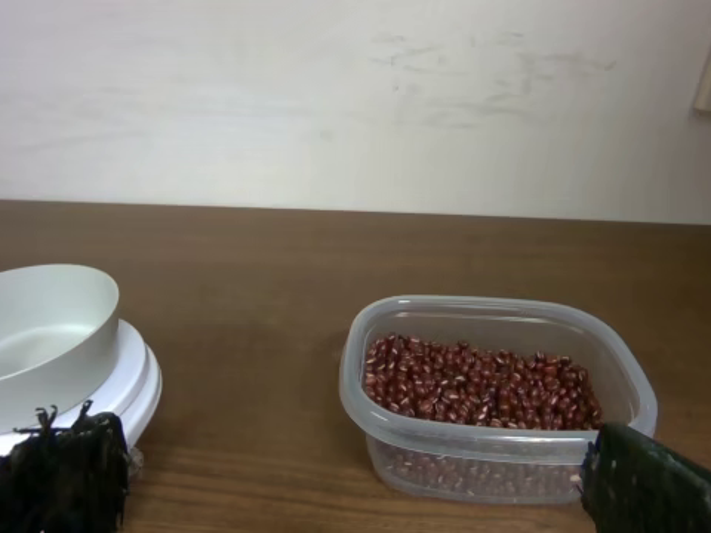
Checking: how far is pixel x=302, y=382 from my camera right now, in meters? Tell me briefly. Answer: The distance between the lens and pixel x=302, y=382 is 0.354 m.
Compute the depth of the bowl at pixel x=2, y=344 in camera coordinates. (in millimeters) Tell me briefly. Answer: Looking through the camera, the bowl at pixel x=2, y=344 is about 320 mm away.
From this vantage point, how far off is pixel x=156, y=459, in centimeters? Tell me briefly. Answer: Pixel x=156, y=459 is at a depth of 29.7 cm.
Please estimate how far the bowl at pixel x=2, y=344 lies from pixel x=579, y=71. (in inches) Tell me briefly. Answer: The vector from the bowl at pixel x=2, y=344 to pixel x=579, y=71 has a length of 23.1 in.
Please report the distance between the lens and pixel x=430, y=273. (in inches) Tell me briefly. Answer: The distance from the camera to pixel x=430, y=273 is 19.4 in.
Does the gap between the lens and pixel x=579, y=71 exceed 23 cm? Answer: yes
